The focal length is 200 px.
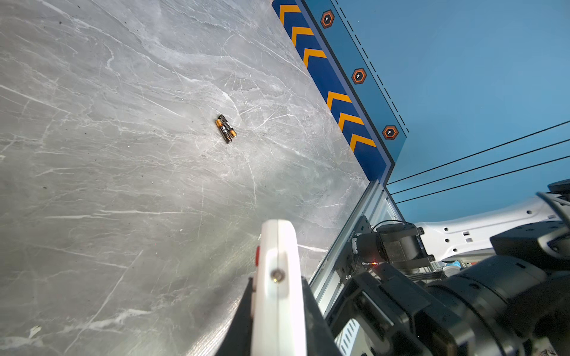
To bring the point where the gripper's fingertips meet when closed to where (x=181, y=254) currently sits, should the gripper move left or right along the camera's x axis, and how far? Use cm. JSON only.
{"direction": "left", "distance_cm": 12.3}

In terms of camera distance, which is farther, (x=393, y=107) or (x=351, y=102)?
(x=351, y=102)

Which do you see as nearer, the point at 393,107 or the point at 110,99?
the point at 110,99

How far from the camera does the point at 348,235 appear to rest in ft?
1.602

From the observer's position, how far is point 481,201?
567 millimetres

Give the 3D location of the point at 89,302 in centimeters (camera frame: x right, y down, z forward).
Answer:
(-18.4, 11.7, 19.5)

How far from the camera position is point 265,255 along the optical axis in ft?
0.256

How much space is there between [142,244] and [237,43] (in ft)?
1.459

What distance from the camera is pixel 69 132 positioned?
0.227 meters

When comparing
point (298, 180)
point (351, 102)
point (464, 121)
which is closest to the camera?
point (298, 180)

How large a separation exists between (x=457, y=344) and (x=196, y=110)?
38.6 centimetres

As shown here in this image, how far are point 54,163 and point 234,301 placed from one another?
259 mm

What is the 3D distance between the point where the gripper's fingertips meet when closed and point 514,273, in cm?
20.4

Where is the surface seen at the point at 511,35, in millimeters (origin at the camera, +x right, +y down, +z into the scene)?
(508, -282, 432)

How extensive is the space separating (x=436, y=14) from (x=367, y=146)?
35.7cm

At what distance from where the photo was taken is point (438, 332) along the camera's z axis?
4.82 inches

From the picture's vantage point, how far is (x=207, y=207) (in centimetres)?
29.9

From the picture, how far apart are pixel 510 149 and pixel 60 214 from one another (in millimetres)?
858

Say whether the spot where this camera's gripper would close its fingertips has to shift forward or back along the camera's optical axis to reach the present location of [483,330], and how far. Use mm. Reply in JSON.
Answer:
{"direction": "forward", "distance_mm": 42}

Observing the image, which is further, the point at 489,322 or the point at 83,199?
the point at 83,199

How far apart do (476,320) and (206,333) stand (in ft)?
0.873

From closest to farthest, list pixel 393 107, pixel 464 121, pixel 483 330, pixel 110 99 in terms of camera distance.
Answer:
pixel 483 330 < pixel 110 99 < pixel 464 121 < pixel 393 107

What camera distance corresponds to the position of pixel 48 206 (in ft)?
0.652

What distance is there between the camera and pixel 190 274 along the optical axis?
25.6 cm

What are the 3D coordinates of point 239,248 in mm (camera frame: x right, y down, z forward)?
(-60, 107, 308)

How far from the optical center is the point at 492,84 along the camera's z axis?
0.476 meters

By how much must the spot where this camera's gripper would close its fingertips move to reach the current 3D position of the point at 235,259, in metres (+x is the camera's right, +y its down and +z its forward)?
(-0.062, 0.069, 0.205)
